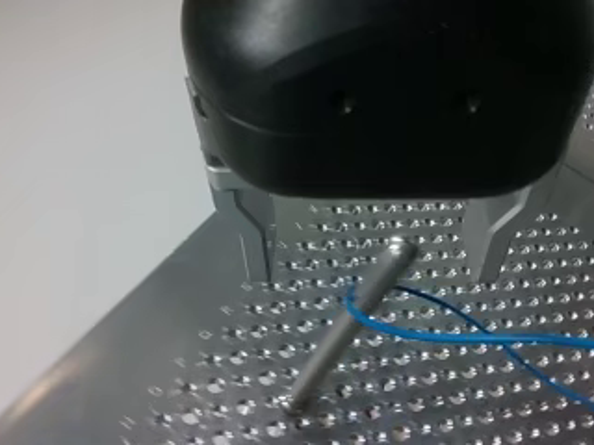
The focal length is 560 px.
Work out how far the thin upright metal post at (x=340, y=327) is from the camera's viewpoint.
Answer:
~23.6 cm.
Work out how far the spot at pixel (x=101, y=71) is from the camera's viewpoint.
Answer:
~42.3 cm.
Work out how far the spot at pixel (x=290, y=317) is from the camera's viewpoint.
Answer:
~34.1 cm.
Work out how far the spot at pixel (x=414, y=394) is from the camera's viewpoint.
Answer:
~33.0 cm.
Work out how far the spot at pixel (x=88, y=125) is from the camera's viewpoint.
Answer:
~39.1 cm.
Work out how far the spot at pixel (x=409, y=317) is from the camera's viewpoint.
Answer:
~36.4 cm.
